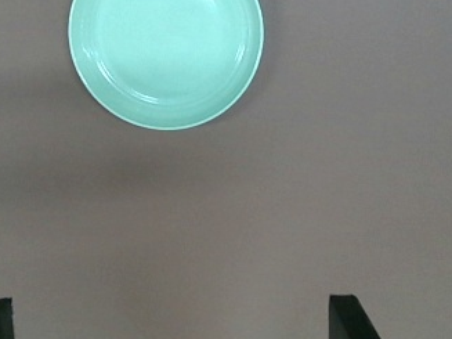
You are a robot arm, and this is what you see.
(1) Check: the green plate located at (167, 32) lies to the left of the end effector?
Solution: yes
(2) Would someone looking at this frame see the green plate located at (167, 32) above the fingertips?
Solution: Yes.
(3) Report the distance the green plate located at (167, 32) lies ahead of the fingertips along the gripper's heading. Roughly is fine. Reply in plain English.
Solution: That'd be 16 in.
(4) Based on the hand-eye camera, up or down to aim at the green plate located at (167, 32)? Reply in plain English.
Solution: Up, in its own frame.
